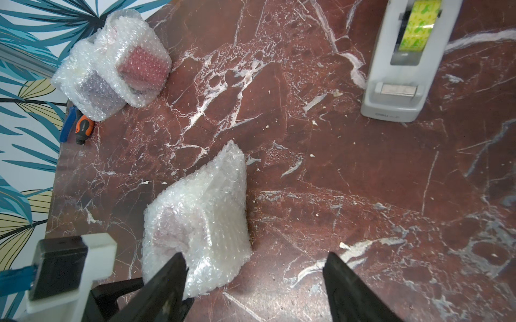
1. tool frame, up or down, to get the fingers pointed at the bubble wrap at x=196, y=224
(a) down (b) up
a
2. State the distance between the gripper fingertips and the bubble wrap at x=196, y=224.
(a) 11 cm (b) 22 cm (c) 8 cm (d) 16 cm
a
